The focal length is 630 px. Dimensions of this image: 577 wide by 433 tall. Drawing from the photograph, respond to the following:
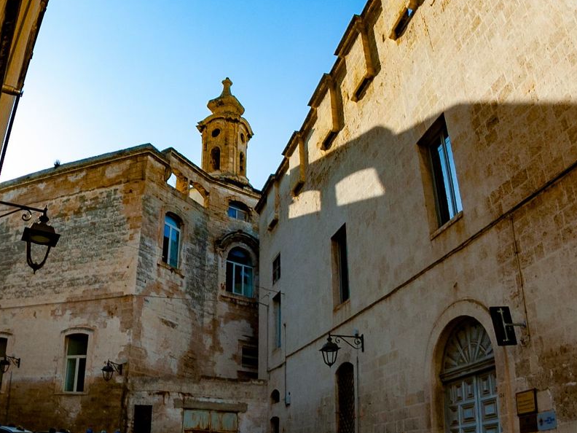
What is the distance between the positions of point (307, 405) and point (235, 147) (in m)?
18.6

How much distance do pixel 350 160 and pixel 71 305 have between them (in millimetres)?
12629

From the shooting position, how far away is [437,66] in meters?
12.6

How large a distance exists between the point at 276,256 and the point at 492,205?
13401 millimetres

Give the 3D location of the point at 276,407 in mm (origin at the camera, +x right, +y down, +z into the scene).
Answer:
(-479, 6074, 19856)

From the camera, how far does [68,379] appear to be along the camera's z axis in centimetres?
2198

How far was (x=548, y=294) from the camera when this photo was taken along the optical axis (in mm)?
9046

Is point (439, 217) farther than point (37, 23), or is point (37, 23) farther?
point (439, 217)

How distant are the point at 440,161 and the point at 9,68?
327 inches

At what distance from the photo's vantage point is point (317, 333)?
1702 centimetres

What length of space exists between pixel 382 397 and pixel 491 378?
3224 mm

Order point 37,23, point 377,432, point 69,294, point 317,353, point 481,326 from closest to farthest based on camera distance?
point 37,23, point 481,326, point 377,432, point 317,353, point 69,294

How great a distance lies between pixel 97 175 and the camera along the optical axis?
25.2 m

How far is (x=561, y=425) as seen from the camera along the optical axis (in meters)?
8.52

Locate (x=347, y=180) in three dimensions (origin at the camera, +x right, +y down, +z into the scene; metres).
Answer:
(1.35, -0.85, 16.25)

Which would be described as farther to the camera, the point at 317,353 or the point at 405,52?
the point at 317,353

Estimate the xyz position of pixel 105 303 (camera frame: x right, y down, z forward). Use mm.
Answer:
(-6823, 3241, 22526)

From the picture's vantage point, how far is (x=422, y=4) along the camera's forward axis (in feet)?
43.8

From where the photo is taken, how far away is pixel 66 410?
21360 mm

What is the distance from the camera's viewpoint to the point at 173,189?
1019 inches

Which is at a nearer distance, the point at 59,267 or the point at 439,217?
the point at 439,217

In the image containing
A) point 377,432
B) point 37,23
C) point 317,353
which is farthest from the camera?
point 317,353

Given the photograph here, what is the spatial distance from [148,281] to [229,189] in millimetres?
7016
